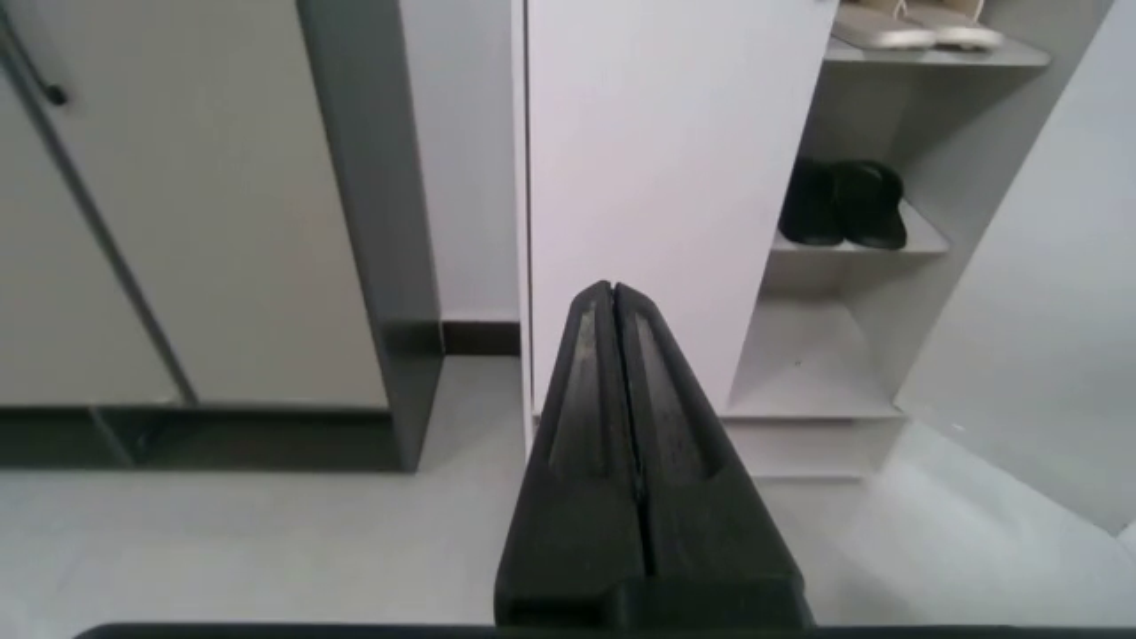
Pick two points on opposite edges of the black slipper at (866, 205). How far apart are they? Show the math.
True size: about 7.1 cm
Edge pixels: (834, 207), (896, 204)
Size in the image = sqrt((896 - 834)^2 + (207 - 204)^2) = 62 px
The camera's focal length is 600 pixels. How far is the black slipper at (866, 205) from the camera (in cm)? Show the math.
Depth = focal length * true size / size in the image = 600 * 7.1 / 62 = 68.7 cm
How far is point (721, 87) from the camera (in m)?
0.48
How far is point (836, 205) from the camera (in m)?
0.67
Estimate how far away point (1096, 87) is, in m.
0.47
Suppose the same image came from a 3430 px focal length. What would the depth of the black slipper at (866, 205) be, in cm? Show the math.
Depth = focal length * true size / size in the image = 3430 * 7.1 / 62 = 392.8 cm
